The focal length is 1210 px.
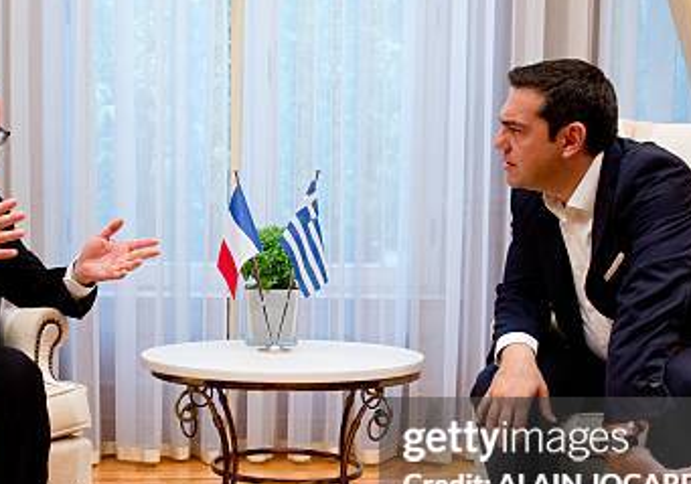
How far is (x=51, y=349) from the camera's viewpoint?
2.54 metres

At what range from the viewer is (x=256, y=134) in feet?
12.9

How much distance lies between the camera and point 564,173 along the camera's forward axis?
2.33 meters

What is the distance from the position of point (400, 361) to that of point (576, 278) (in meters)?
0.45

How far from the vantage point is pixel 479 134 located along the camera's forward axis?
156 inches

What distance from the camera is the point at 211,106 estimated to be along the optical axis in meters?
3.95

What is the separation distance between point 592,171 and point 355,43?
5.76 ft

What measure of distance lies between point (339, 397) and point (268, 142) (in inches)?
34.2

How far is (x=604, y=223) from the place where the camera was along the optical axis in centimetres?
229

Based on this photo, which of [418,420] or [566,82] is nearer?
[566,82]

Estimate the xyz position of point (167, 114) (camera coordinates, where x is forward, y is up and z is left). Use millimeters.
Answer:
(3920, 413, 577)

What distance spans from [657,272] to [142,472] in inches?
84.3

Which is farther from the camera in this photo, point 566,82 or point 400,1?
point 400,1

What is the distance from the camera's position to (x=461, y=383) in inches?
158

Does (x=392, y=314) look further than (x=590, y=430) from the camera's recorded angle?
Yes

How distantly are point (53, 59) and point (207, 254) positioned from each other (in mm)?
799

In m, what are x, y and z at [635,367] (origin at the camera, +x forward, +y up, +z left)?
(2.11, -0.22, -0.50)

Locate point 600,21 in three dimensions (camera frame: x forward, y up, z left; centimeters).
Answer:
(396, 70, -81)

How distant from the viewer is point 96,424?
3917mm

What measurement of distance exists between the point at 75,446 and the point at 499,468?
84cm

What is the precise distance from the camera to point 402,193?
13.1ft
